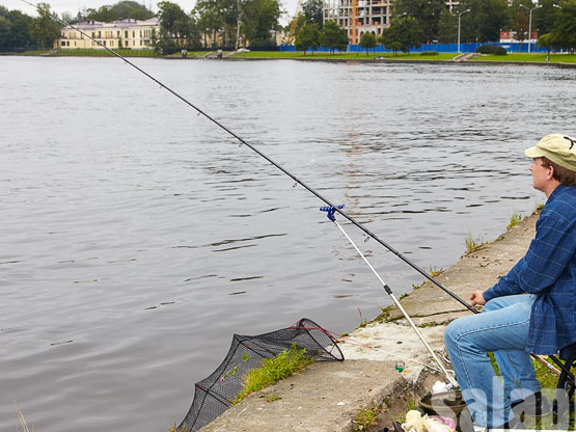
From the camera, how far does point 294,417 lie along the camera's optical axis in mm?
4399

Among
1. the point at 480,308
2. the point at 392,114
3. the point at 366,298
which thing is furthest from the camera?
the point at 392,114

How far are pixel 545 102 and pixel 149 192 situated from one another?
28921 millimetres

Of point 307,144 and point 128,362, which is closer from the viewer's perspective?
point 128,362

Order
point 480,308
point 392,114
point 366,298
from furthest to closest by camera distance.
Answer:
point 392,114 → point 366,298 → point 480,308

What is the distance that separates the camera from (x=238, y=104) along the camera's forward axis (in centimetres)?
3971

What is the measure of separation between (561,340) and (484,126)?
25944 mm

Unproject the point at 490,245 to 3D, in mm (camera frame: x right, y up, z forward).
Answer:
(2221, -324, 8817)

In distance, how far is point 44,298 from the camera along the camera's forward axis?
9.01 m

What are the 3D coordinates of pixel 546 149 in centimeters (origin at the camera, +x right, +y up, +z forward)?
(127, 33, 394)

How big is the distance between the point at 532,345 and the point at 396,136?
22.2 meters

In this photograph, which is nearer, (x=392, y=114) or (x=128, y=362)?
(x=128, y=362)

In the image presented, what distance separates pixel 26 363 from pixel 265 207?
7.48 m

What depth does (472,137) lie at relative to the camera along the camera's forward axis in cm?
2537

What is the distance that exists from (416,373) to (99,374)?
316cm

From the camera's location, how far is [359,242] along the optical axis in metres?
11.6

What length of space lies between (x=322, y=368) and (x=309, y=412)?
788 millimetres

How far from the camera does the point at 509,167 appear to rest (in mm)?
18550

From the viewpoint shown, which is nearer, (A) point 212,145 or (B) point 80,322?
(B) point 80,322

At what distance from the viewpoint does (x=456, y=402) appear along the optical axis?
13.9 feet

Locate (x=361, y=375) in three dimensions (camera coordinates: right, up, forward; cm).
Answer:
(45, -98, 498)

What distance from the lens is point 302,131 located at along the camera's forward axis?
88.9 feet

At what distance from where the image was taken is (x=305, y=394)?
4.76 meters
